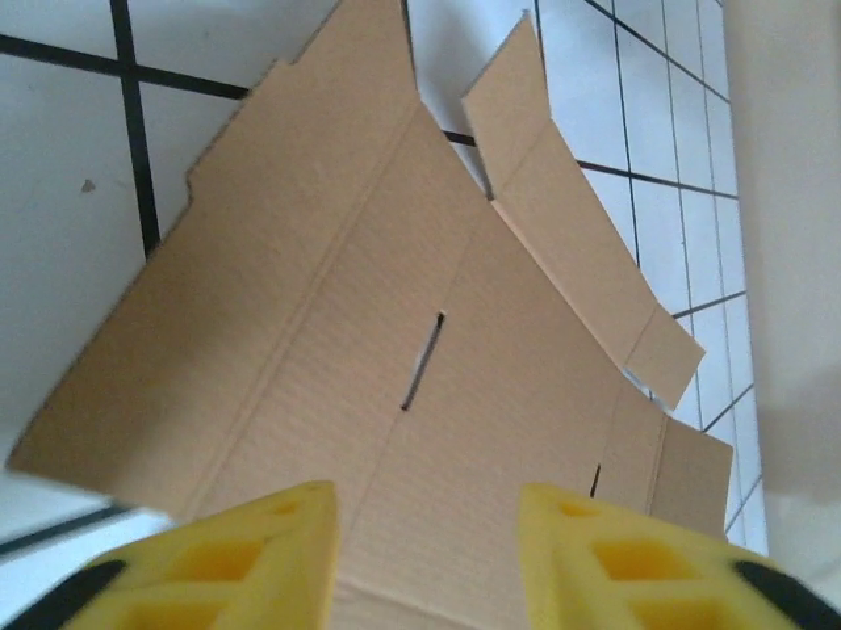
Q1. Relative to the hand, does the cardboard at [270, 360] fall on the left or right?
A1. left

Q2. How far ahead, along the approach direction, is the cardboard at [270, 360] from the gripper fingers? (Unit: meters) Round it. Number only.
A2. 0.05

